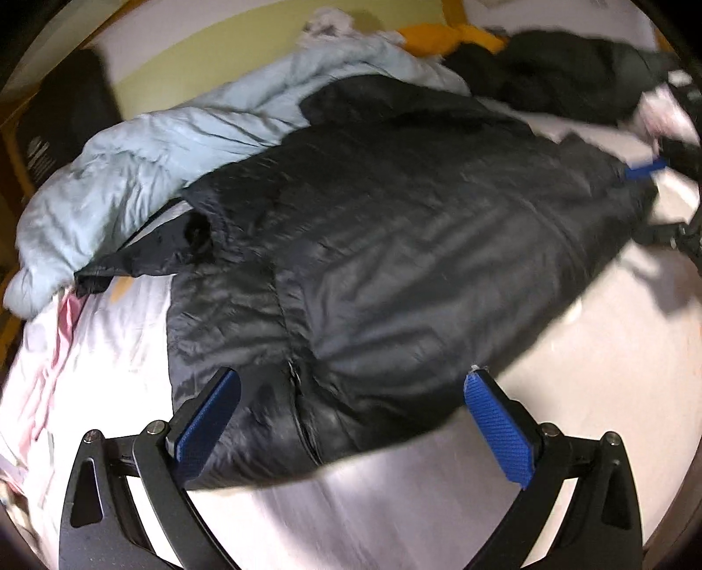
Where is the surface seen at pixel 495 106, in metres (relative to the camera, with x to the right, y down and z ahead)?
(0.383, -0.486, 0.508)

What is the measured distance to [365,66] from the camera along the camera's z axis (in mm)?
543

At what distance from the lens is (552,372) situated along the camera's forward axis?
0.114m

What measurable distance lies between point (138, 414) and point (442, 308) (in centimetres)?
25.3

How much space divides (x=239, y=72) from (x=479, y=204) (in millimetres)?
1015

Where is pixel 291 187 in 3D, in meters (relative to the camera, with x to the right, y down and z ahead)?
(-0.073, -0.130, 0.314)

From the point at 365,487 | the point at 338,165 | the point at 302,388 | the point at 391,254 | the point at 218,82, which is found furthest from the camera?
the point at 218,82

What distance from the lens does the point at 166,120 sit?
433 mm

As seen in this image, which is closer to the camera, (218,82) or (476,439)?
(476,439)

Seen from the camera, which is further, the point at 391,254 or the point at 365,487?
the point at 391,254

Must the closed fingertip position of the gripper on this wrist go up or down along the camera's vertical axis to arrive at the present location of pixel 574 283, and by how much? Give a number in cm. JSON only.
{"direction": "up", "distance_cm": 4.0}

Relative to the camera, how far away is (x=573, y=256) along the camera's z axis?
0.115 m

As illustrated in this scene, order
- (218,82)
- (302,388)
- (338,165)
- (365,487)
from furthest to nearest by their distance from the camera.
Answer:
(218,82)
(338,165)
(302,388)
(365,487)

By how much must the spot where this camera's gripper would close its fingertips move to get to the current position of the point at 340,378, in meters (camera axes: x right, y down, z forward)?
(-0.005, 0.011, 0.008)

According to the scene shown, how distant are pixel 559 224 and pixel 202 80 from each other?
1090 mm

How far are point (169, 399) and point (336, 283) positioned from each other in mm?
165

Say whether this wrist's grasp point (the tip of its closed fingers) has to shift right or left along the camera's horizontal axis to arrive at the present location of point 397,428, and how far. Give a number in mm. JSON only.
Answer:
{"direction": "right", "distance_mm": 24}

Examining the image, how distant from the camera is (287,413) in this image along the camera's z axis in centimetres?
12.7

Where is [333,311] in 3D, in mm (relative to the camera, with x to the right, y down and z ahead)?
(-9, 12, 158)

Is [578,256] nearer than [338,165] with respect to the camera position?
Yes

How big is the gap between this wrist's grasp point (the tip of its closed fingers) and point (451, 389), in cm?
5.3

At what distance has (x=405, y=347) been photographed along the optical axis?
0.133m

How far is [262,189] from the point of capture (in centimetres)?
32.1

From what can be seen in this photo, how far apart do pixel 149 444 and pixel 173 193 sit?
0.698 m

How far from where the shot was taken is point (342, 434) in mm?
121

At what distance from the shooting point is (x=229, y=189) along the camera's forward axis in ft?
1.050

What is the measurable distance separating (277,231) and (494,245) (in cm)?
21.6
